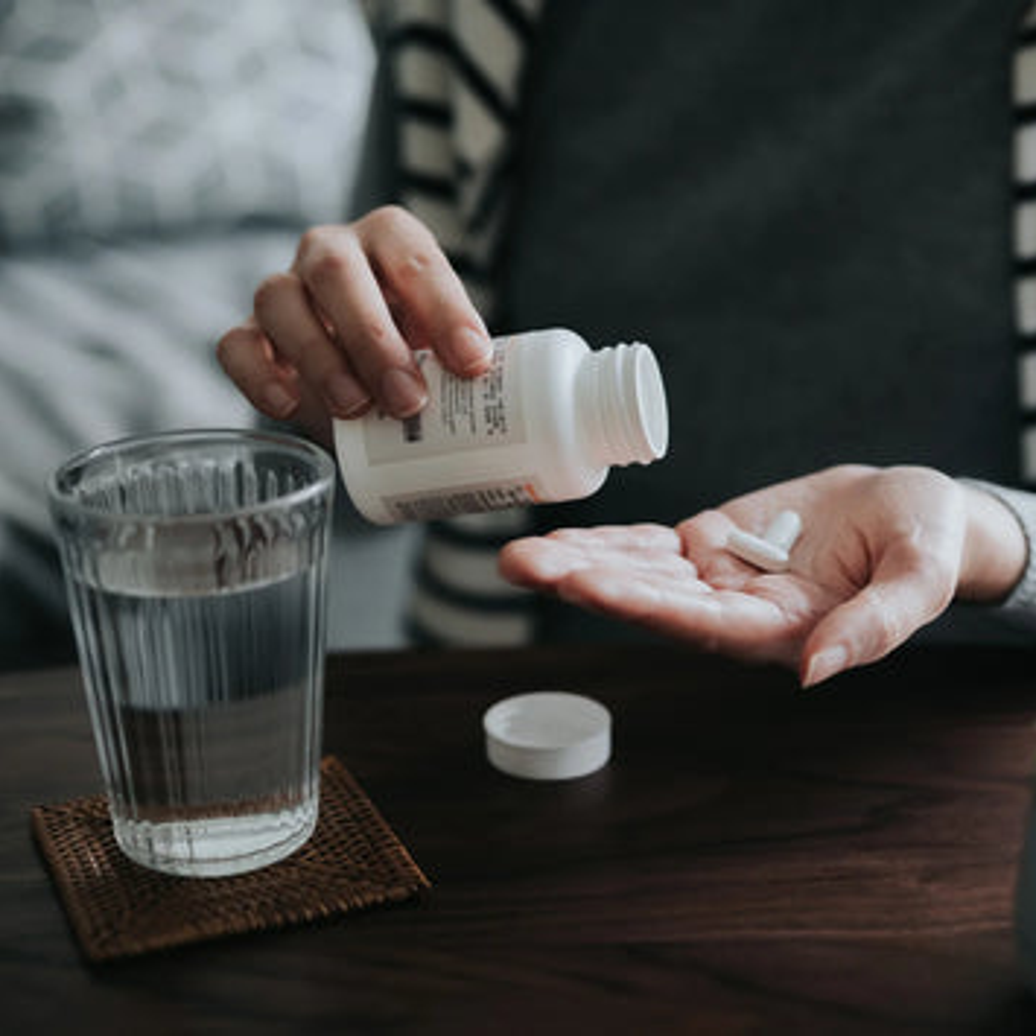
Question: Is the spot at pixel (482,202) set back farther from the camera than the glass of water @ (202,640)? (yes/no)
Answer: yes

Question: Is the woven rattan coaster farther from the camera than the spot at pixel (795,65)? (yes/no)
Answer: no

Question: What is the distance between the camera and the white bottle cap on table? Answer in a sentence.
Answer: The depth of the white bottle cap on table is 0.699 metres.

